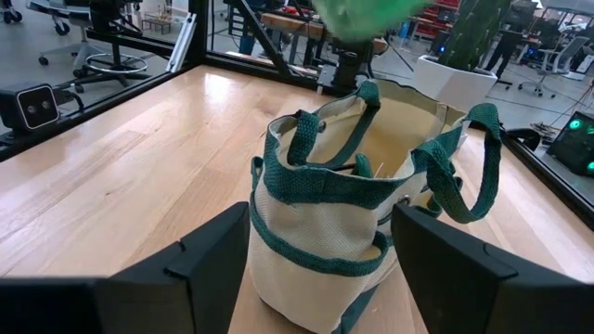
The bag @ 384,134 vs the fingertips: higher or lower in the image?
The bag @ 384,134 is higher in the image.

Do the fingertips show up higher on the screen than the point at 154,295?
Yes.

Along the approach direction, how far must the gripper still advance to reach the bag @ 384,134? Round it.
Approx. 20 cm.

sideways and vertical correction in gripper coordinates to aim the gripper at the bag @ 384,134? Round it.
It's 8 cm right and 2 cm down in the gripper's frame.

